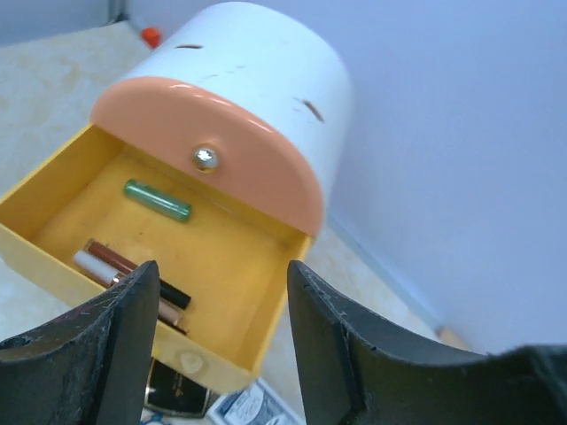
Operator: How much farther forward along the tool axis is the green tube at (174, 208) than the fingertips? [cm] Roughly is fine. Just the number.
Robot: 17
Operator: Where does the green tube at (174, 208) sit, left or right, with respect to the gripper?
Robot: left
